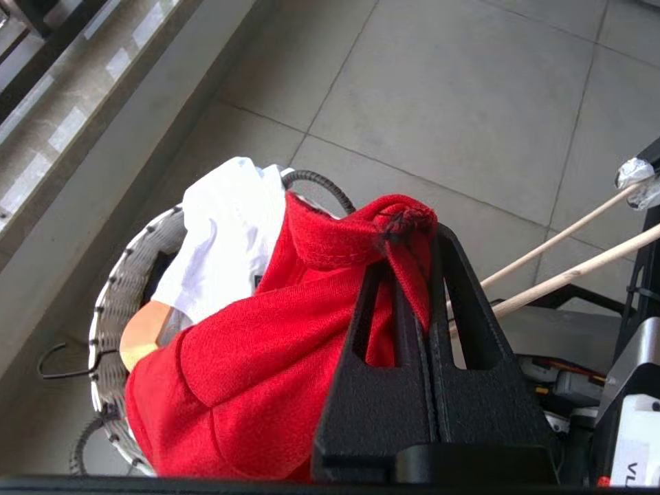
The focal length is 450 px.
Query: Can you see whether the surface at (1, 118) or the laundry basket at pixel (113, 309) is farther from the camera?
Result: The surface at (1, 118).
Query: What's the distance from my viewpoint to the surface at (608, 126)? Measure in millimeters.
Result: Roughly 1077 mm.
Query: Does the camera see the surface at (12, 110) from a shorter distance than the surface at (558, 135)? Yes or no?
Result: Yes.
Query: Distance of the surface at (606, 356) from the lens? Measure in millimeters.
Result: Roughly 626 mm.
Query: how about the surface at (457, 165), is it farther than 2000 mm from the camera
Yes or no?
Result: No.
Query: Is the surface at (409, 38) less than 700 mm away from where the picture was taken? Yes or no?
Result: No.
